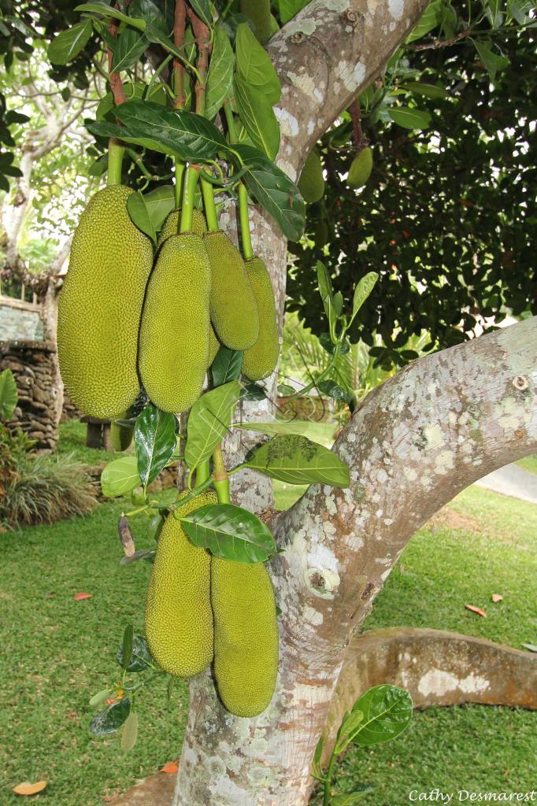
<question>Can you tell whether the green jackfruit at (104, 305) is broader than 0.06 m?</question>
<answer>yes</answer>
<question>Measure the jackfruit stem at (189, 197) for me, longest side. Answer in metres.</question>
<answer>approx. 0.09 m</answer>
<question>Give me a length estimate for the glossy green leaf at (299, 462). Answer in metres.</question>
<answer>approx. 0.14 m</answer>
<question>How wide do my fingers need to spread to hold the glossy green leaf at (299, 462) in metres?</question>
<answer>approx. 0.07 m</answer>
